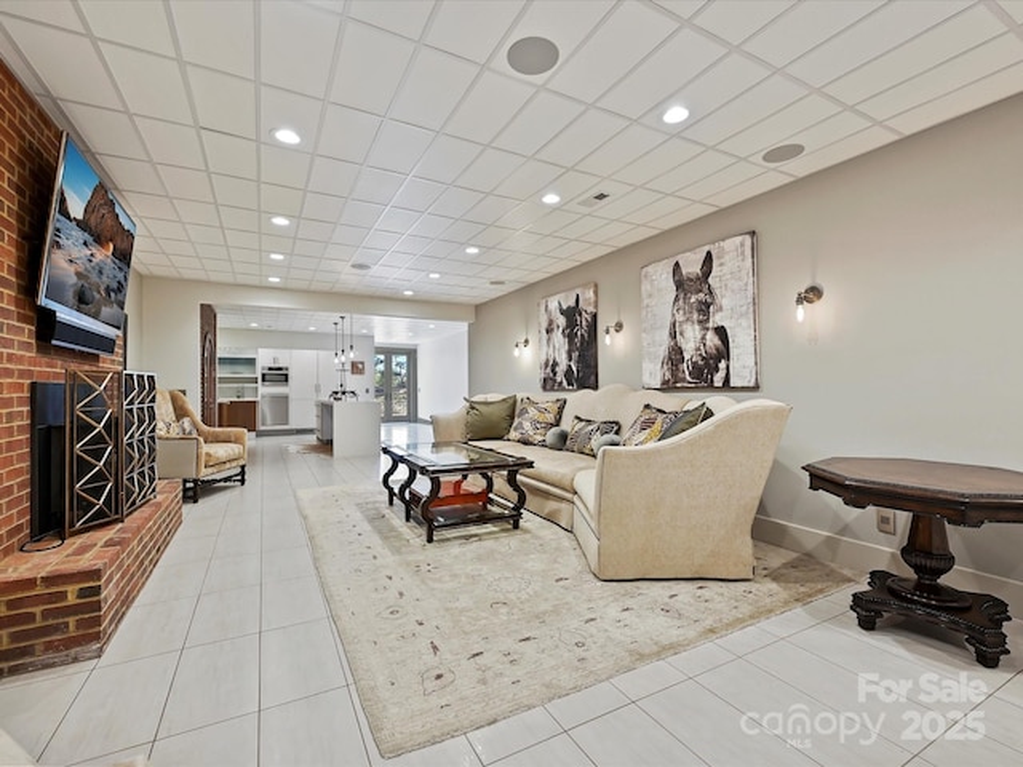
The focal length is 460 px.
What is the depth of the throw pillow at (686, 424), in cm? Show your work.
Opposite edges: (658, 439), (713, 411)
Physical size: about 40.7 cm
Size in pixels = sqrt((713 - 658)^2 + (439 - 411)^2) = 62 px
Distance = focal length * physical size / size in pixels = 460 * 40.7 / 62 = 302.0 cm
